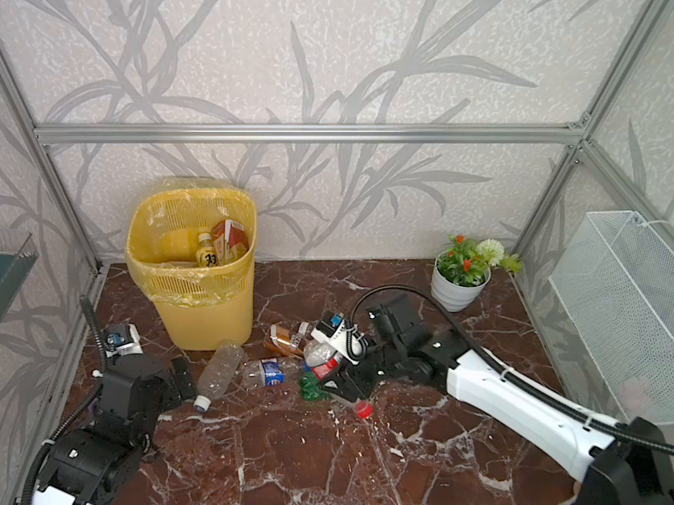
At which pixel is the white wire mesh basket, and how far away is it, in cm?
(671, 351), 63.2 cm
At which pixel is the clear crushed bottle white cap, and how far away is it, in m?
(220, 373), 0.951 m
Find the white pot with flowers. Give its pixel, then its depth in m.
(460, 273), 1.052 m
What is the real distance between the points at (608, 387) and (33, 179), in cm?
122.4
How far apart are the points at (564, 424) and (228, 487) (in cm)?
59.8
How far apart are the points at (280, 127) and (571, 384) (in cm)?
89.5
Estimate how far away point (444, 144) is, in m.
1.015
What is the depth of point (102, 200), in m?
1.112
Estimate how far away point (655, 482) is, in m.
0.443
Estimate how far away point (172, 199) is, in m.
0.964
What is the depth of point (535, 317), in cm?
116.7
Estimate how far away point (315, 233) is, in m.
1.204
